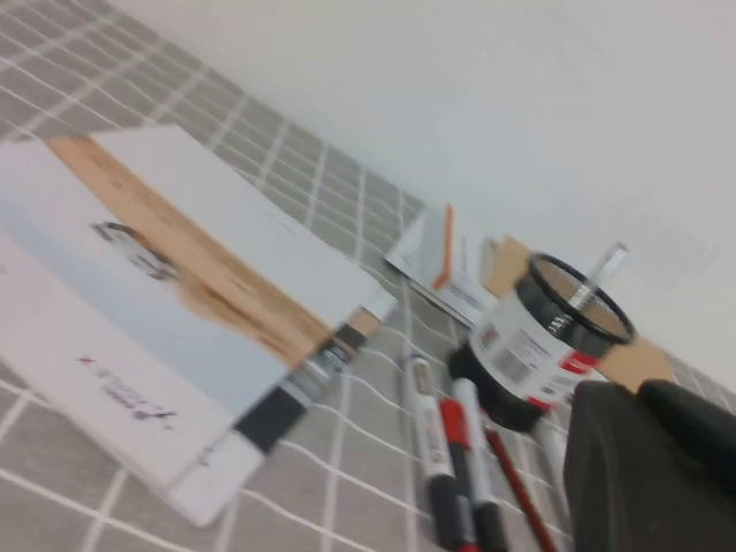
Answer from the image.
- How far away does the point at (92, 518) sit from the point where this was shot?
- approx. 26.7 cm
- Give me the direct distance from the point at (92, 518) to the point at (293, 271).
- approx. 25.8 cm
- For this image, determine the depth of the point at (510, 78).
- approx. 74.4 cm
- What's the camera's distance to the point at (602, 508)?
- approx. 10.0 cm
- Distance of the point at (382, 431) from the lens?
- approx. 41.1 cm
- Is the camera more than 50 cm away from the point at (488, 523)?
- no
